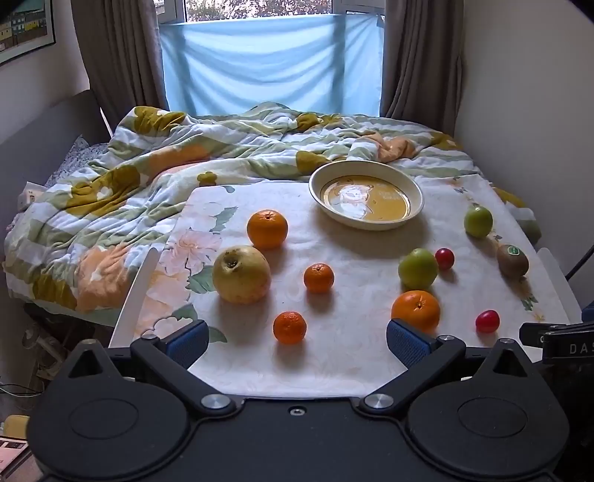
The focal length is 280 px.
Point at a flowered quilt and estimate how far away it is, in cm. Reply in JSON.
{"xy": [77, 250], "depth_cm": 66.5}
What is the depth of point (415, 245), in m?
0.40
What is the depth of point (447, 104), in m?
1.21
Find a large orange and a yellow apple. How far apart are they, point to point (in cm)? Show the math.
Large orange: pixel (417, 308), depth ≈ 27.3 cm
Yellow apple: pixel (240, 270), depth ≈ 29.9 cm
Offset across the image ≈ 19.5 cm
Depth offset = 29.9 - 27.3 = 2.6 cm
Distance = sqrt(offset across the image^2 + depth offset^2) = sqrt(19.5^2 + 2.6^2) = 19.7 cm
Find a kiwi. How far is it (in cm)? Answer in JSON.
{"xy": [512, 261], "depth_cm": 32.7}
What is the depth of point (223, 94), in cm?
140.8
